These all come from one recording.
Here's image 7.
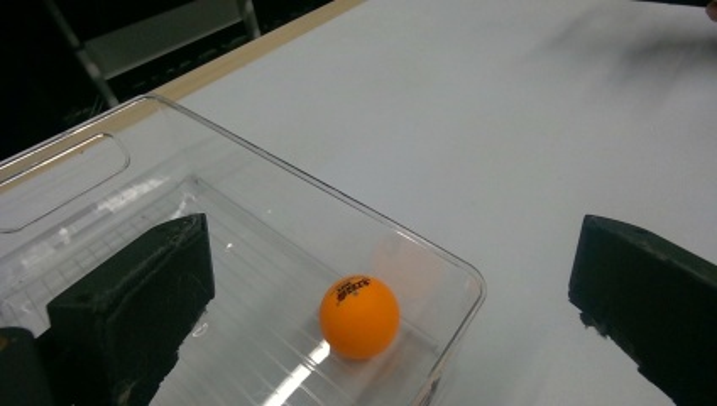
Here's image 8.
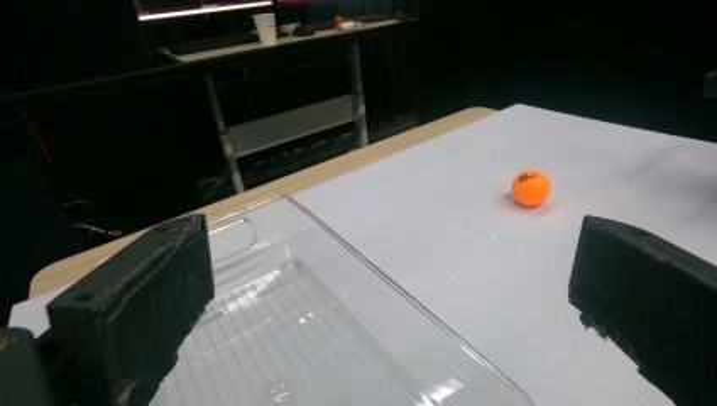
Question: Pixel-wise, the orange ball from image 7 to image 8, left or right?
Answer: right

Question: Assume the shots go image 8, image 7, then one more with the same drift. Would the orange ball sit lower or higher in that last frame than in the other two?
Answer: lower

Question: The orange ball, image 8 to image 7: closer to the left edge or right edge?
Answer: left edge

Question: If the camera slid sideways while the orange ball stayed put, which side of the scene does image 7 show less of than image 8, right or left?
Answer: left

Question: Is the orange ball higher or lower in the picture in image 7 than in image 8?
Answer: lower

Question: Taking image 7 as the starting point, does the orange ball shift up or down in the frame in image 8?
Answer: up

